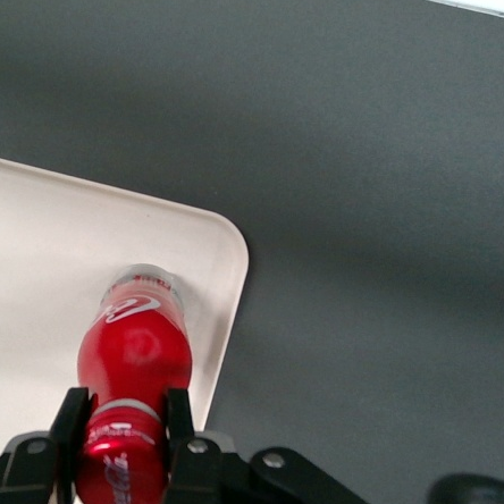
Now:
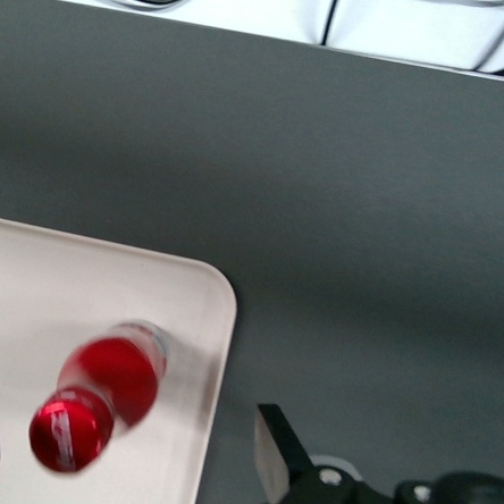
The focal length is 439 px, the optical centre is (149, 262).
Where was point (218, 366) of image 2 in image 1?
[226, 321]
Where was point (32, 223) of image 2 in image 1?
[34, 164]
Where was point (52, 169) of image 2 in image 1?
[57, 107]
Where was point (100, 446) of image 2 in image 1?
moved
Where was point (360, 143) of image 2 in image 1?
[389, 91]
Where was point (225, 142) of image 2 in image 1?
[245, 84]
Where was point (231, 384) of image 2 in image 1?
[238, 340]
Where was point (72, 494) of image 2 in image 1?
hidden
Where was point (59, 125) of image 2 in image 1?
[65, 58]
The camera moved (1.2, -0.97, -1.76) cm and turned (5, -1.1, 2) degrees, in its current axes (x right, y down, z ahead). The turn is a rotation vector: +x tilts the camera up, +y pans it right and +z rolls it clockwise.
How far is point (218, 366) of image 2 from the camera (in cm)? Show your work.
In image 1: (226, 321)
Lens distortion: small
With the camera's turn undone = (226, 321) rotated by (-5, 1.1, -2) degrees = (239, 358)
Shift in x = 239 − 218 = 21 px
Pixels from centre = 239 − 149 = 90 px
Depth = (focal length × move right − pixels from centre × move ahead) / shift = (439 × 1.2 − 90 × (-1.76)) / 21 = (526.8 − (-158.4)) / 21 = 685.2 / 21 = 32.6 cm
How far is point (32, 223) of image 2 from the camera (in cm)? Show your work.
In image 1: (34, 164)
Lens distortion: small
With the camera's turn undone = (34, 164) rotated by (-5, 1.1, -2) degrees = (42, 208)
Shift in y = 208 − 223 = -15 px
Pixels from centre = 208 − 262 = -54 px
Depth = (focal length × move down − pixels from centre × move ahead) / shift = (439 × (-0.97) − (-54) × (-1.76)) / (-15) = (-425.83 − 95.04) / (-15) = -520.87 / (-15) = 34.7 cm
